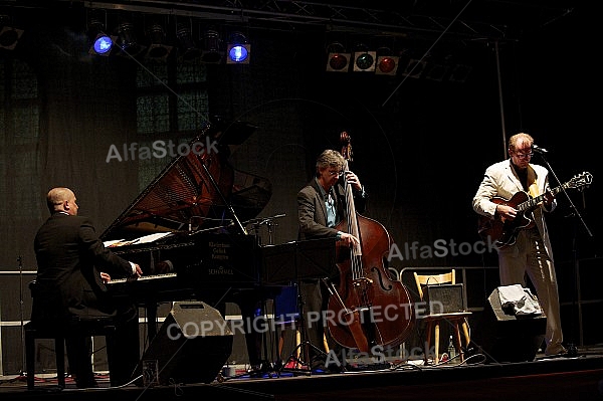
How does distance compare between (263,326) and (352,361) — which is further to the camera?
(352,361)

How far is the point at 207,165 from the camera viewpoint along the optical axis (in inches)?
245

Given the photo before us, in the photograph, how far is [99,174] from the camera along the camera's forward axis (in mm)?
8352

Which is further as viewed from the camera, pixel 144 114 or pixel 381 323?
pixel 144 114

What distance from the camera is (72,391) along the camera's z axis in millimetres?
4598

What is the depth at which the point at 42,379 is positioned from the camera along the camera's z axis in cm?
726

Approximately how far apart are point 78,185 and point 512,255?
14.0 ft

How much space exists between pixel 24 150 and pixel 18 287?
1332 millimetres

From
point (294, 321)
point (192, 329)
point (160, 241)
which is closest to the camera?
point (192, 329)

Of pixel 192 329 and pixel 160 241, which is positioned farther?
pixel 160 241

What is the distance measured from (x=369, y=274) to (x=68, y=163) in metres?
3.76

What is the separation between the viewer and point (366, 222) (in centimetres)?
605

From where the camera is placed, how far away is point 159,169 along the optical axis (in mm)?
8578

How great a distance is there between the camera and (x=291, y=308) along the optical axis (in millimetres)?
7004

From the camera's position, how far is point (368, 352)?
589 centimetres

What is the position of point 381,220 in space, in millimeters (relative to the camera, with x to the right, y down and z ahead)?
(911, 229, 9477)

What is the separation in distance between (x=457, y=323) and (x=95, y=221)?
365 cm

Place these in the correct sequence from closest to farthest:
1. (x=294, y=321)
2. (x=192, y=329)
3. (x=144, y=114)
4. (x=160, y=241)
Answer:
(x=192, y=329) → (x=160, y=241) → (x=294, y=321) → (x=144, y=114)

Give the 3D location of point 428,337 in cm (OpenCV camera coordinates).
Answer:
(110, 118, 716)

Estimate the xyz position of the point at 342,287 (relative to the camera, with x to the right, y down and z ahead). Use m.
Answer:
(0.28, 0.61, 5.82)

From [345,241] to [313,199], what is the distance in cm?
59

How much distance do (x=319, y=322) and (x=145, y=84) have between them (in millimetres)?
3795

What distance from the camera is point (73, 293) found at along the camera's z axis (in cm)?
544
